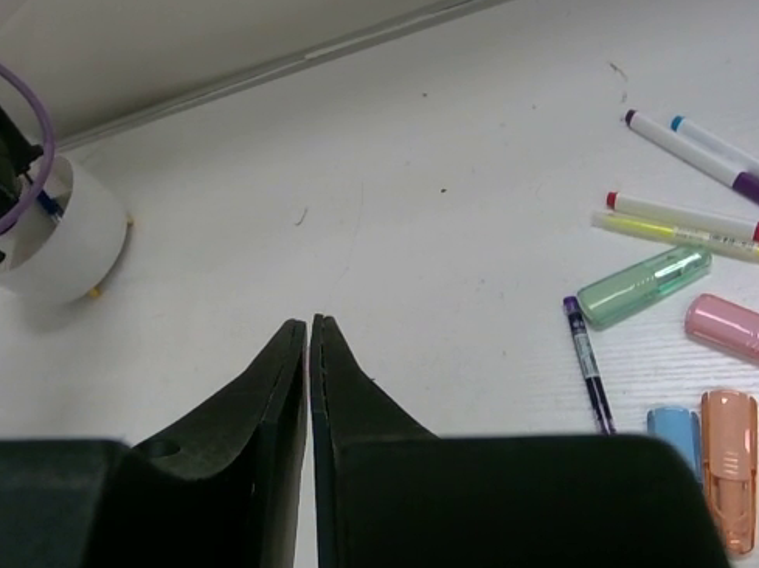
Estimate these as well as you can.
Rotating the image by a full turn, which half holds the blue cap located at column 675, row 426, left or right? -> right
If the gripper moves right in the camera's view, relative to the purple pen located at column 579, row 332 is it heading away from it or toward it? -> toward it
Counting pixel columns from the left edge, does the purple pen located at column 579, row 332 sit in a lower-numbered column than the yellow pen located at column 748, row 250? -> yes
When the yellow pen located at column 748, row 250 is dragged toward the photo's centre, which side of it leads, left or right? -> left
